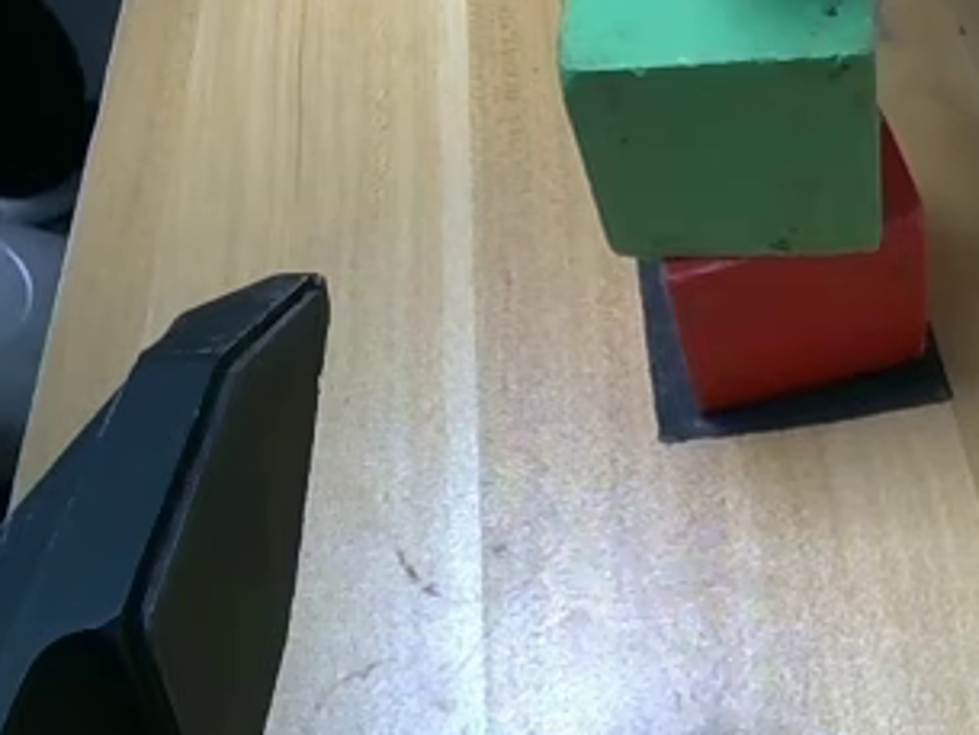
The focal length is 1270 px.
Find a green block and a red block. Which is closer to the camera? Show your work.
Green block: at (717, 43), depth ≈ 16.2 cm
Red block: at (781, 325), depth ≈ 20.4 cm
Comparison: 16.2 < 20.4
Closer to the camera: green block
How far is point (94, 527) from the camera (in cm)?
8.6
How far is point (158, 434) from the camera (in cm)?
9.4
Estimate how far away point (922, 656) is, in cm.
18.8
